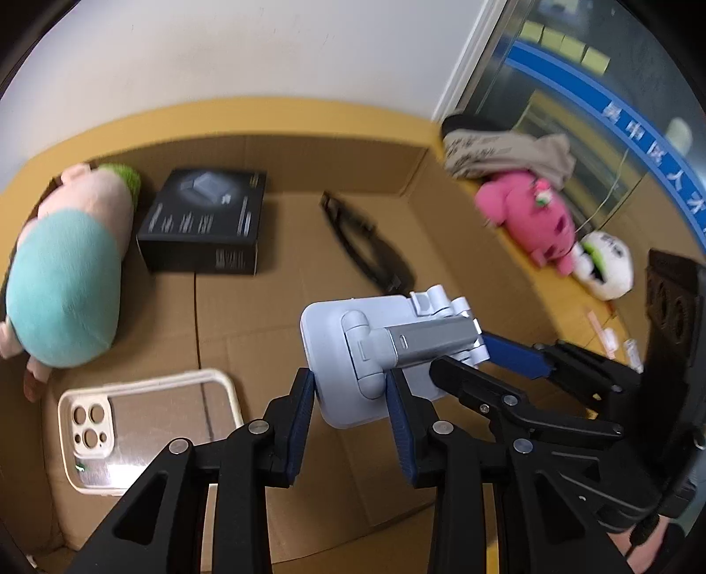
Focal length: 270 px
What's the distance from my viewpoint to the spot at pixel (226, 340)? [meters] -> approximately 0.18 meters
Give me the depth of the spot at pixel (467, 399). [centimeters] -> approximately 11 centimeters
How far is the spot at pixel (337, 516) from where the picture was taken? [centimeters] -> approximately 14 centimeters
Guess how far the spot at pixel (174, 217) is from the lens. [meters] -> approximately 0.17 meters
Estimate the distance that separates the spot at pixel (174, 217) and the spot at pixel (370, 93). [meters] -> approximately 0.74 meters
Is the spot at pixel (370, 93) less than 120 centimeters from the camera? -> yes
